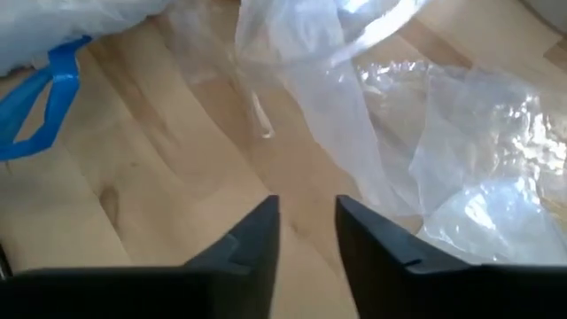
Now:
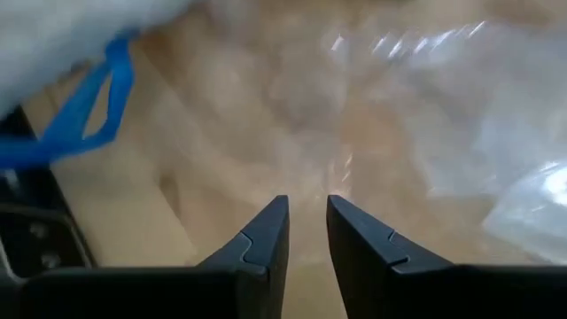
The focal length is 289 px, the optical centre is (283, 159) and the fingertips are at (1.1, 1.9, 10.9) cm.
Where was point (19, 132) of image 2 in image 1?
out of view
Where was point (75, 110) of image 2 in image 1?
[7, 113]
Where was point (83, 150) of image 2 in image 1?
[15, 155]
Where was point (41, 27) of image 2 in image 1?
out of view
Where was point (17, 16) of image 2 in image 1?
out of view
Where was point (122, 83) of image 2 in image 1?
[65, 89]
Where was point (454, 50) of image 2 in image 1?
[393, 83]
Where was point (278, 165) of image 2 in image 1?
[224, 179]
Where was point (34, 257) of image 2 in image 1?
out of view
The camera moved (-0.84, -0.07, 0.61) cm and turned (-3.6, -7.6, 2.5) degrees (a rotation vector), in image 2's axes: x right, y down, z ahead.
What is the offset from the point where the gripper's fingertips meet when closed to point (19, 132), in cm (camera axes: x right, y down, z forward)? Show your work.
Same point in image 1: out of view, so can't triangulate
Estimated depth ≈ 19.4 cm
Right of the camera ≈ -18.0 cm
Down from the camera ≈ -1.9 cm
Offset = (right, down, depth) - fingertips = (-18.0, -1.9, 19.4) - (1.1, 1.9, 10.9) = (-19.1, -3.8, 8.5) cm
Would closing now pinch that exact spot? no
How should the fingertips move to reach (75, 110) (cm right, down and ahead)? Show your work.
Same point in image 1: (7, 113)
Lens distortion: small
With the camera's turn undone = (7, 113) rotated by (3.6, 7.6, -2.5) degrees = (68, 110)
Shift in x = 68 - 75 = -7 px, too small to triangulate
Estimated depth ≈ 16.5 cm
Right of the camera ≈ -12.0 cm
Down from the camera ≈ -2.9 cm
Offset = (right, down, depth) - fingertips = (-12.0, -2.9, 16.5) - (1.1, 1.9, 10.9) = (-13.1, -4.8, 5.6) cm
Would closing now pinch that exact spot? no
